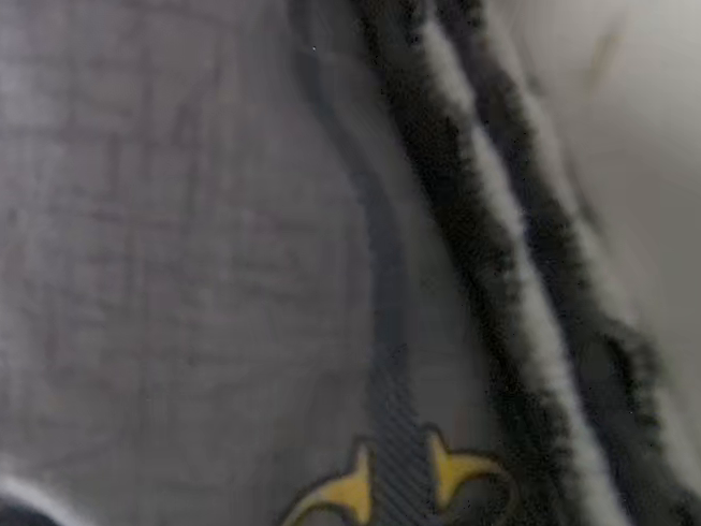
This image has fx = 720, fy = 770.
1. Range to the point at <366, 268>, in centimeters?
~10.0 cm.
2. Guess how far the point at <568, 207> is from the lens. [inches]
~3.7 in.
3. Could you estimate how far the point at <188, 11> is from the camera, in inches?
~3.5 in.
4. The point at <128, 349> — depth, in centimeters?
~8.4 cm.
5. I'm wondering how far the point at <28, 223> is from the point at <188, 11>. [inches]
~1.2 in.
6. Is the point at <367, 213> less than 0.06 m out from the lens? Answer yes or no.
No.
